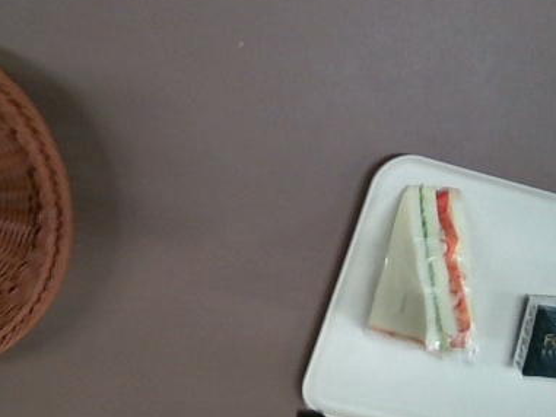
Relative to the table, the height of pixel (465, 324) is 10 cm.
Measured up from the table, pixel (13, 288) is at 2 cm.
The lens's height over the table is 49 cm.
